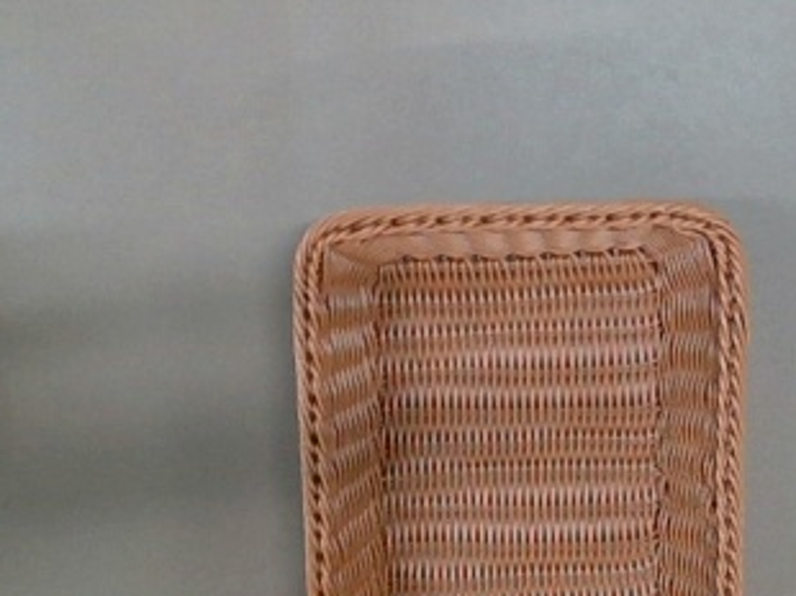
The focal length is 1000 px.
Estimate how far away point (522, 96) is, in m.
0.582
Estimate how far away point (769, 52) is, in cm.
57.8
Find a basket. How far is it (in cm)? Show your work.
Location: (522, 371)
Opposite edges: (306, 502), (740, 496)
Size in pixels = sqrt((740 - 306)**2 + (502 - 496)**2) = 434 px
Real size ~ 24.0 cm
Depth = focal length * real size / size in pixels = 1000 * 24.0 / 434 = 55.3 cm
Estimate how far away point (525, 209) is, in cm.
52.6
